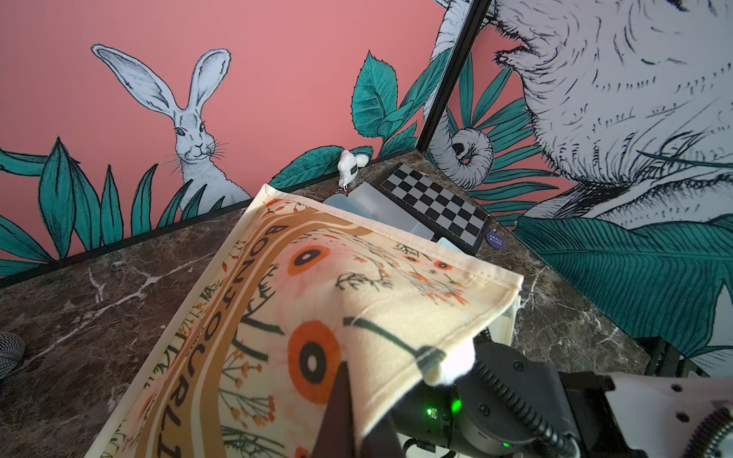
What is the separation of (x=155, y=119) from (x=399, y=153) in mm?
638

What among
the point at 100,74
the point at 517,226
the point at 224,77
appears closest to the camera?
the point at 100,74

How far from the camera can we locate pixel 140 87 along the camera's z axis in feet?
1.195

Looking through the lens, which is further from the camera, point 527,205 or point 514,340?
point 527,205

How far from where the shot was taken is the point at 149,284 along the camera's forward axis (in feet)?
1.418

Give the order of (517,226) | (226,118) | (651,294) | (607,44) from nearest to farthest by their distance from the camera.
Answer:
(226,118) → (607,44) → (651,294) → (517,226)

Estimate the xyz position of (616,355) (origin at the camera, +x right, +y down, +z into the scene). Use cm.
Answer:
(50.3, 23.9, 56.0)

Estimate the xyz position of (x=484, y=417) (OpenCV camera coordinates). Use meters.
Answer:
(0.075, 0.113, 0.175)

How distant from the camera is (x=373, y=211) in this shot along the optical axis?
2.049 ft

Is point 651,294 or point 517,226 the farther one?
point 517,226

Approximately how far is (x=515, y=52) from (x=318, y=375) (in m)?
0.784

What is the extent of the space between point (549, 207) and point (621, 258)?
17.2cm

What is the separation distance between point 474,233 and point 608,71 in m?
0.381

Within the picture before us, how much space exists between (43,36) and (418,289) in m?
0.480

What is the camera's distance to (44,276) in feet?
1.316

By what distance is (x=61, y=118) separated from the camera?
333mm

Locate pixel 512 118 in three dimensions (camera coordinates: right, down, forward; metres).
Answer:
(0.372, -0.264, 0.688)

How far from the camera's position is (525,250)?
691 mm

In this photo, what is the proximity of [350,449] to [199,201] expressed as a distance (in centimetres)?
60.0

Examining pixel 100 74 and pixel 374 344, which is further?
pixel 100 74

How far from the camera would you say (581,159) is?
1.993ft

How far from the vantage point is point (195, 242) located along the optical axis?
49.6 centimetres

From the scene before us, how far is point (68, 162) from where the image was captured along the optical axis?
0.366 m
